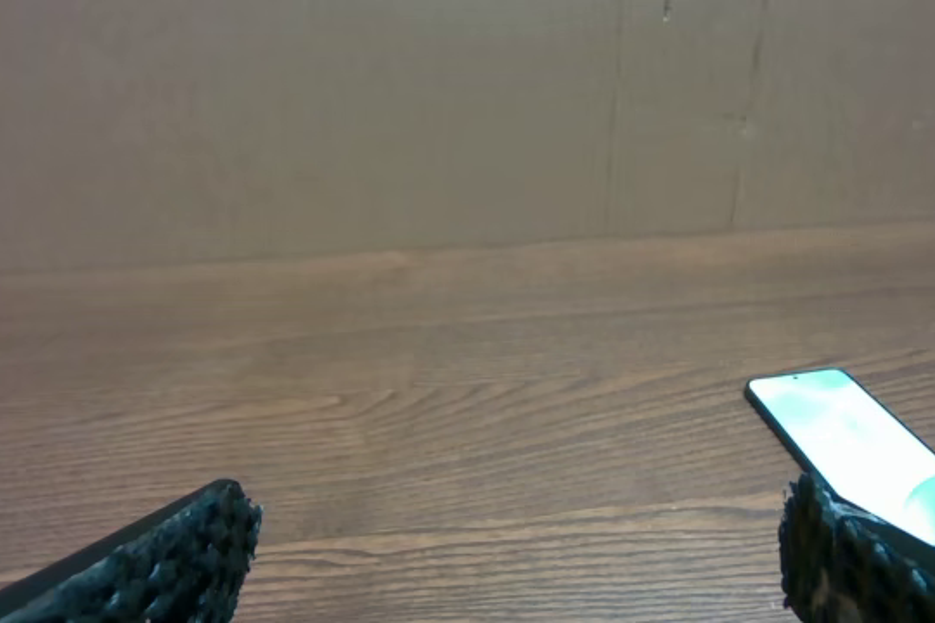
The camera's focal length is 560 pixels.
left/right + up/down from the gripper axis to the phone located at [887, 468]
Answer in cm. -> Go 20.4 centimetres to the right and 14.5 centimetres down.
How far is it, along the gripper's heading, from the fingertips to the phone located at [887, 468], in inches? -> About 6.8 inches, forward only.
